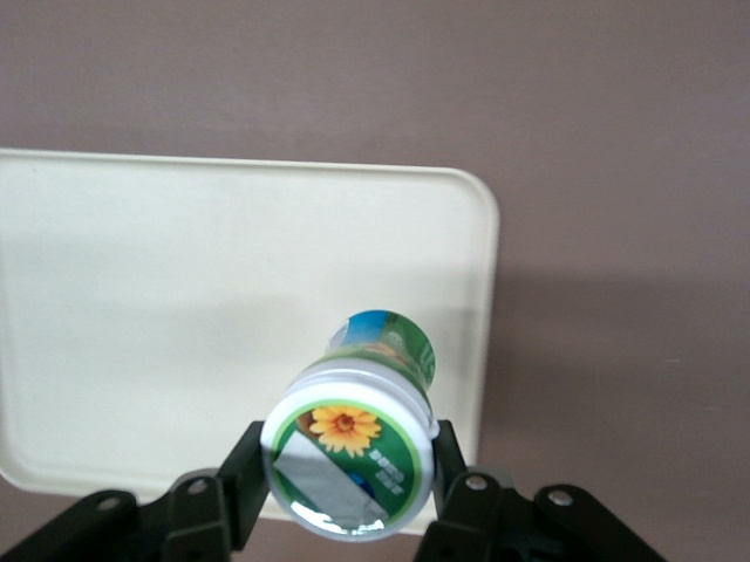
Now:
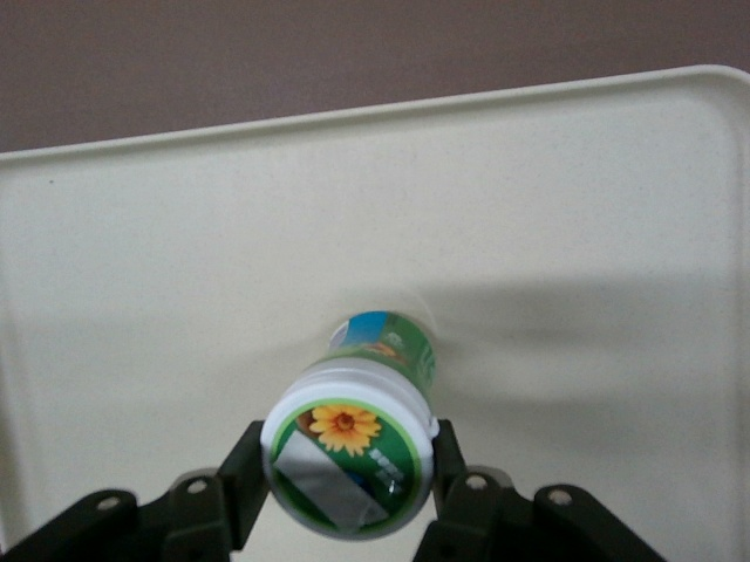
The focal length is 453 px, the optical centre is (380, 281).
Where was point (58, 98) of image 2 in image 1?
[43, 114]
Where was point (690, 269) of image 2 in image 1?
[446, 291]
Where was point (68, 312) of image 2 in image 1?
[41, 262]
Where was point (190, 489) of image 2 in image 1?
on the gripper
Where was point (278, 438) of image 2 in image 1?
moved
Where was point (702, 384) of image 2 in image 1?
[447, 364]
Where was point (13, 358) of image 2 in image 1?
out of view
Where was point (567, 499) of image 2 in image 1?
on the gripper
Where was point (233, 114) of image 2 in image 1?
[164, 145]
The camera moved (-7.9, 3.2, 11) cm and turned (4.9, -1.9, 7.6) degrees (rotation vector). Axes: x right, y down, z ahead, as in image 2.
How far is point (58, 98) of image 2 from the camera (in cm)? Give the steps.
In image 1: (43, 114)
Lens distortion: small
Corrected for the turn = (43, 114) rotated by (-4.9, 1.9, -7.6) degrees = (57, 202)
Parallax in y = 202 - 98 = 104 px
Pixels from centre = 202 - 281 = -79 px
Depth = (focal length * move down - pixels from centre * move ahead) / parallax = (453 * 3.2 - (-79) * 11) / 104 = (1449.6 - (-869)) / 104 = 2318.6 / 104 = 22.3 cm
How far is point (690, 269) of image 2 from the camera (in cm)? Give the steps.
In image 1: (446, 291)
Lens distortion: small
Corrected for the turn = (446, 291) rotated by (-4.9, 1.9, -7.6) degrees = (465, 320)
Parallax in x = 465 - 690 = -225 px
Pixels from centre = 465 - 380 = 85 px
Depth = (focal length * move right - pixels from centre * move ahead) / parallax = (453 * (-7.9) - 85 * 11) / (-225) = (-3578.7 - 935) / (-225) = -4513.7 / (-225) = 20.1 cm
